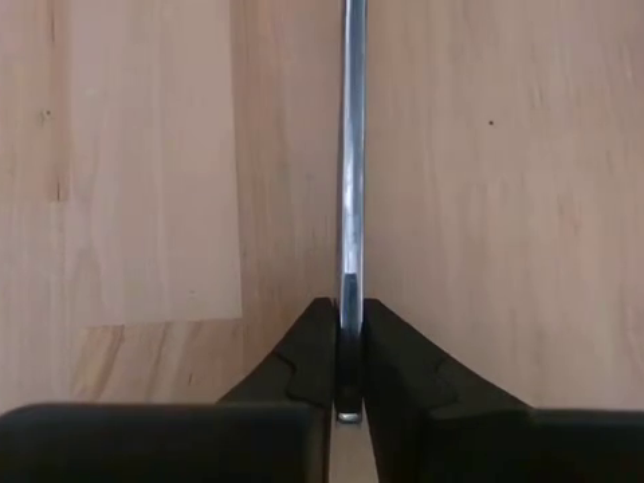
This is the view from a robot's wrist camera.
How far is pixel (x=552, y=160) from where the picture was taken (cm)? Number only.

8.2

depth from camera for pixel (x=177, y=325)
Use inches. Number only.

3.2

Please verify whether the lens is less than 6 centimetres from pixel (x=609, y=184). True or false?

False.

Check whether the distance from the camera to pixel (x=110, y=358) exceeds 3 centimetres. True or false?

True.

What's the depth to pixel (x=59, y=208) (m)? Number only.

0.082

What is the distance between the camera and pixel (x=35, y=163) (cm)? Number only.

8.3

